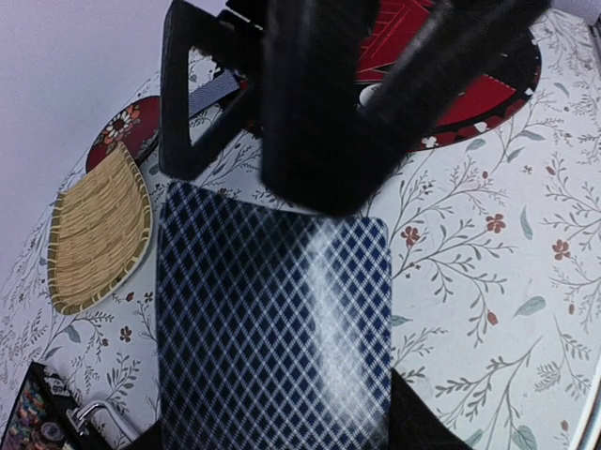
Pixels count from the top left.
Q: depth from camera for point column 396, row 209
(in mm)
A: 256
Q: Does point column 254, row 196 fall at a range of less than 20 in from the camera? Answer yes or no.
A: yes
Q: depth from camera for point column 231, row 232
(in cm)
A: 7.1
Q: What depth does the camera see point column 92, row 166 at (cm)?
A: 40.1
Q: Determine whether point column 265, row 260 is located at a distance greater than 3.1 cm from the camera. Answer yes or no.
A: yes
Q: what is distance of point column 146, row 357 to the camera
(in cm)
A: 25.1
